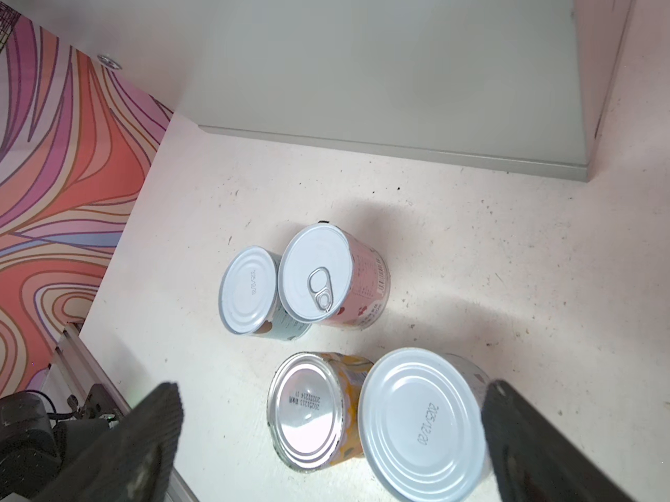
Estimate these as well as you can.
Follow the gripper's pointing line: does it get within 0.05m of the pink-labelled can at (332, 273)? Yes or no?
no
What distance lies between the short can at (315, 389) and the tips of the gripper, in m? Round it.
0.15m
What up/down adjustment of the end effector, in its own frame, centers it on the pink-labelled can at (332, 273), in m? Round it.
down: 0.08m
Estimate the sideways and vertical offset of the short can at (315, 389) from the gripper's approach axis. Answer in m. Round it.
left: 0.01m, down: 0.12m
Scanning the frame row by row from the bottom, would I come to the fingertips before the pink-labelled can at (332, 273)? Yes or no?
yes
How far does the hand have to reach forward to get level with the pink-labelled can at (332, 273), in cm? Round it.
16cm
